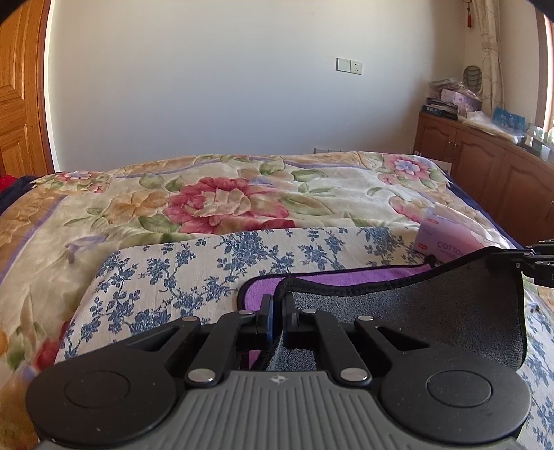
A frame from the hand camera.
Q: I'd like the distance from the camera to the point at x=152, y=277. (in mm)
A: The point at x=152, y=277 sits about 313 millimetres away.
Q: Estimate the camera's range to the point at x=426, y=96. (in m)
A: Somewhere near 1.400 metres.
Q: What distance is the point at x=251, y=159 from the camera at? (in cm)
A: The point at x=251, y=159 sits about 74.3 centimetres away.
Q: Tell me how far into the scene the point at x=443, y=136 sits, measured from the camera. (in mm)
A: I'd say 1304 millimetres.
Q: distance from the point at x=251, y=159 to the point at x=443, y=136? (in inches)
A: approx 52.1 inches
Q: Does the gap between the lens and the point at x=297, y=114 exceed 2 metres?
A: No
